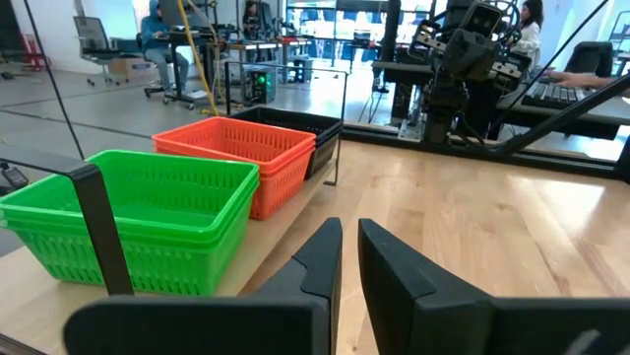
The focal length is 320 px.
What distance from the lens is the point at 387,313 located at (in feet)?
0.240

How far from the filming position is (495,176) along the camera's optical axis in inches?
24.23

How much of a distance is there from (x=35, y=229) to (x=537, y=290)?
1.476 feet

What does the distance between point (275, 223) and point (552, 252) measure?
1.132ft

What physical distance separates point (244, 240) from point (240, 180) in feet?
0.198

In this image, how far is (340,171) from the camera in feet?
1.973

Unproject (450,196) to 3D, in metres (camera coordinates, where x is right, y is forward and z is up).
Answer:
(0.219, 0.526, -0.026)

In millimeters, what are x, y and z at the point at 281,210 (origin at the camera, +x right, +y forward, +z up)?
(-42, 368, -34)

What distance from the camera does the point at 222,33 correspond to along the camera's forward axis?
14.739ft

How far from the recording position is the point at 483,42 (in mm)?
475

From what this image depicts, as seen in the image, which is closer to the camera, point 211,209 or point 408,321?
point 408,321

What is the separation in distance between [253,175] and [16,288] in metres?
0.198

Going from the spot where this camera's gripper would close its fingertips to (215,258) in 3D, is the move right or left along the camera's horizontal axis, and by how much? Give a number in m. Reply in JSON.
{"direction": "left", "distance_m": 0.081}

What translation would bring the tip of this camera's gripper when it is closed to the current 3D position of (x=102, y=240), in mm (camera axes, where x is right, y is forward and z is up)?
(-101, 24, -6)

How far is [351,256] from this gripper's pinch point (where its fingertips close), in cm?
27.0

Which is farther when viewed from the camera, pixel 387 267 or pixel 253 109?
pixel 253 109

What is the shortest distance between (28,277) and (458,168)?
25.88 inches

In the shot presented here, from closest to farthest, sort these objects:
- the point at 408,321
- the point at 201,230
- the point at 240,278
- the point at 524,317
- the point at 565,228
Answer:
1. the point at 524,317
2. the point at 408,321
3. the point at 201,230
4. the point at 240,278
5. the point at 565,228

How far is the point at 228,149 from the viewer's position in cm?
43.9

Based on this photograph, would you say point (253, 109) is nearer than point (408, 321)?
No

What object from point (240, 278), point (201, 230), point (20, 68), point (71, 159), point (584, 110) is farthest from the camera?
point (20, 68)

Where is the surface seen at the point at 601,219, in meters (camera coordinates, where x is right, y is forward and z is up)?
(0.431, 0.477, -0.058)

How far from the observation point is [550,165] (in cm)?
66.0

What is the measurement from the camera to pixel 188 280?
8.94 inches

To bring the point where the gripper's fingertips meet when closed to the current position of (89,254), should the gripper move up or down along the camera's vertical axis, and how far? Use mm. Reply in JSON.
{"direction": "down", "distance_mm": 34}

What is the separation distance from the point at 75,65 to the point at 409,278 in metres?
6.390

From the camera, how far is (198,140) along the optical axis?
15.84 inches
